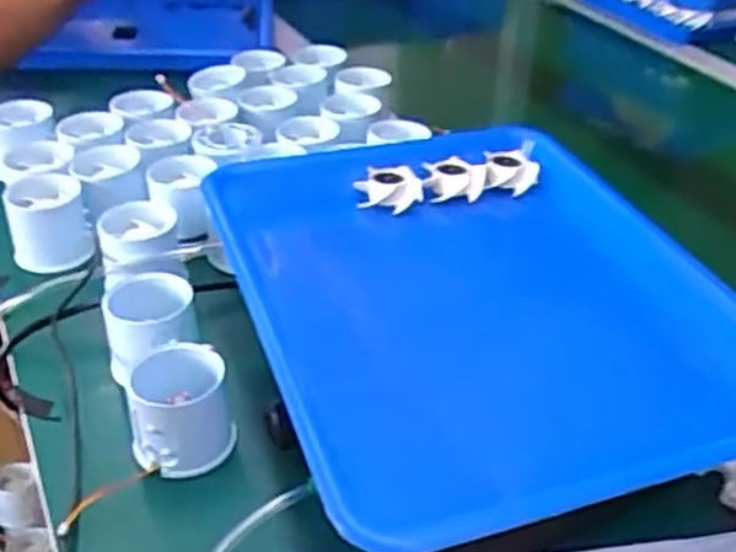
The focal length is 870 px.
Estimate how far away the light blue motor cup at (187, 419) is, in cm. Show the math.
Edge pixels: (180, 342), (180, 479)
Actual size ≈ 7.5 cm
Size in the image = 479 − 342 = 137 px
Depth = focal length × actual size / size in the image = 870 × 7.5 / 137 = 47.6 cm
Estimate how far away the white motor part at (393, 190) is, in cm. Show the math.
Edge pixels: (353, 187), (423, 187)
Actual size ≈ 4.7 cm
Size in the image = 423 − 353 = 70 px
Depth = focal length × actual size / size in the image = 870 × 4.7 / 70 = 58.4 cm
